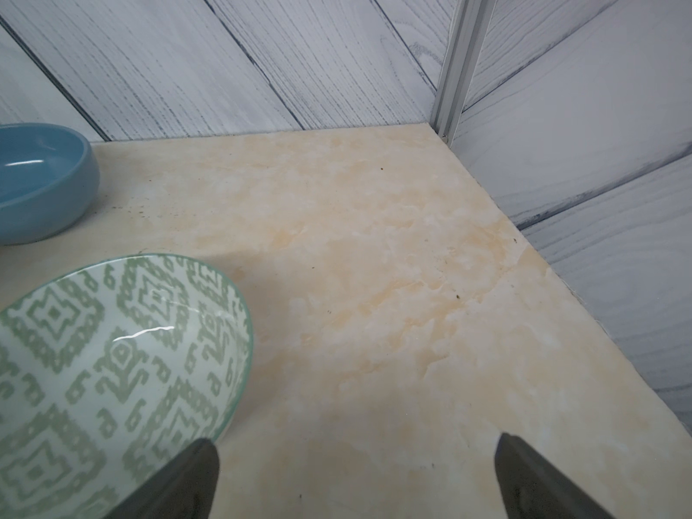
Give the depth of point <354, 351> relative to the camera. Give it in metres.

0.187 metres

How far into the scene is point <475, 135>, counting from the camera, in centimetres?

38.8 centimetres

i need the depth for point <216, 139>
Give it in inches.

13.7 inches

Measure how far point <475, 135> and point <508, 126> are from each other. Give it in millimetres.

47 millimetres

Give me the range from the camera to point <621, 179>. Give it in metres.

0.247 metres

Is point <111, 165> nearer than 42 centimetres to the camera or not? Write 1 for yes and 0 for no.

1

